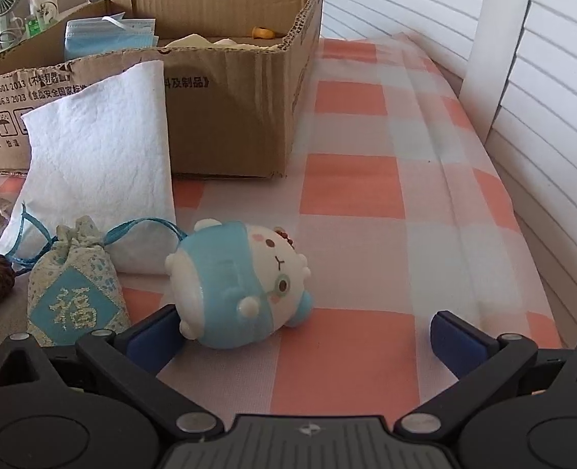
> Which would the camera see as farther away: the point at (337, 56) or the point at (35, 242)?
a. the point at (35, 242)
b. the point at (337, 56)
b
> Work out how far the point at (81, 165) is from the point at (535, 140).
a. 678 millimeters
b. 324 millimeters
b
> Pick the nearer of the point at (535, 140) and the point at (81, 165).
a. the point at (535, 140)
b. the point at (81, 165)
b
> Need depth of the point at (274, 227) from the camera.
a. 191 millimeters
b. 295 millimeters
a
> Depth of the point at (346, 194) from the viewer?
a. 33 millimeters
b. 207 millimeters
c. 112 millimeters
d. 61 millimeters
b
